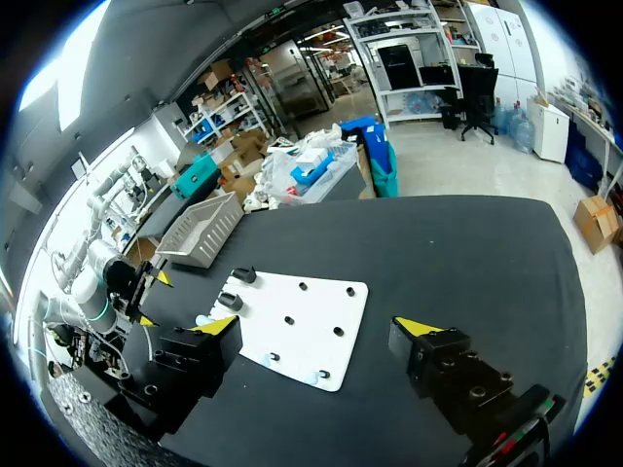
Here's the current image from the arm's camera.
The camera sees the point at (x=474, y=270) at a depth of 23 centimetres.
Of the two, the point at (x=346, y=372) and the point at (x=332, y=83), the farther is the point at (x=332, y=83).
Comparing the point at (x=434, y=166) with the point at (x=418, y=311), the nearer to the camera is the point at (x=418, y=311).
